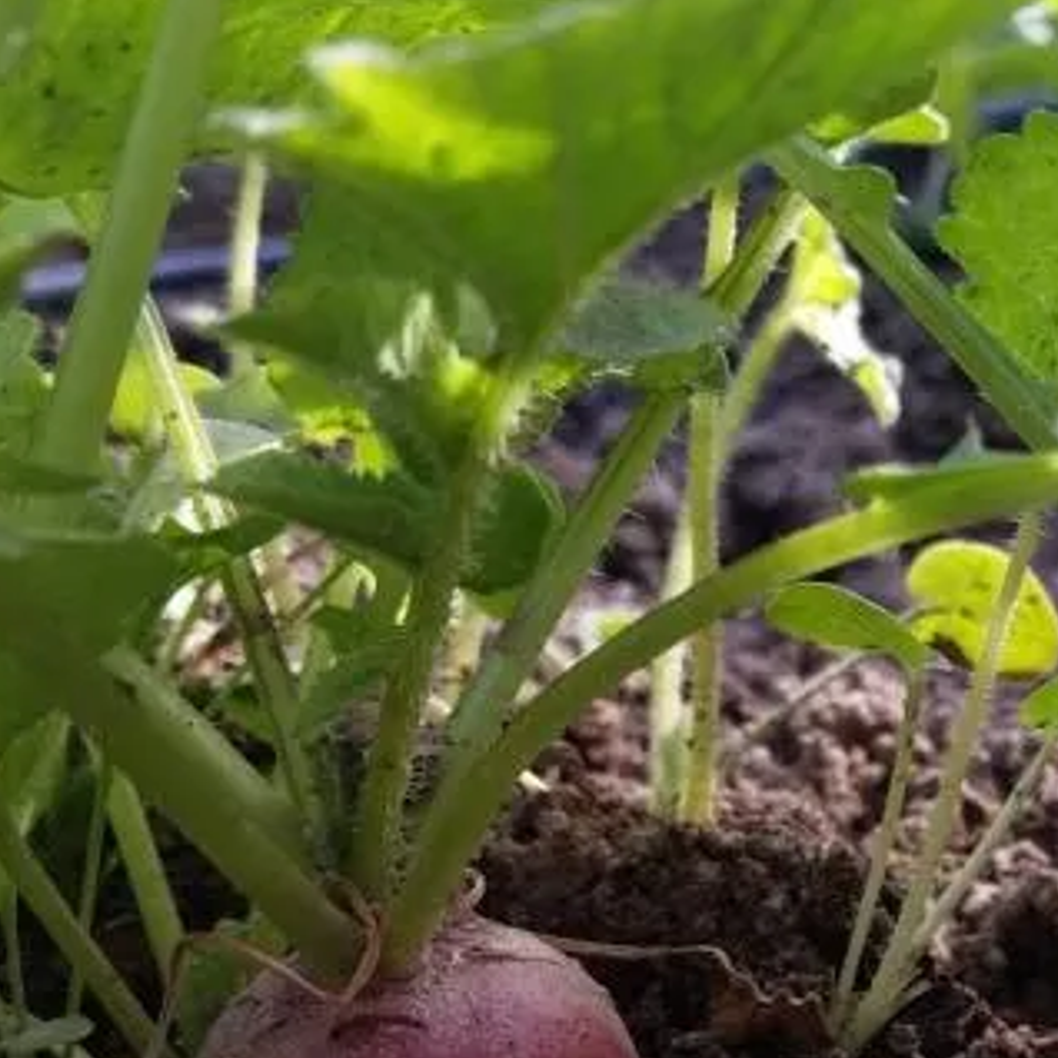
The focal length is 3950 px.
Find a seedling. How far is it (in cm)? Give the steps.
Pixel: (993, 650)
Edges: (860, 1049), (1026, 530)
Apparent size = √((1026 - 860)² + (1049 - 530)²) = 545 px
Physical size ≈ 4.4 cm
Distance from the camera = focal length · physical size / apparent size = 3950 · 4.4 / 545 = 31.9 cm
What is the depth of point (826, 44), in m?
0.232
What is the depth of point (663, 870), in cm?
32.7
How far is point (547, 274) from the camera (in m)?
0.243
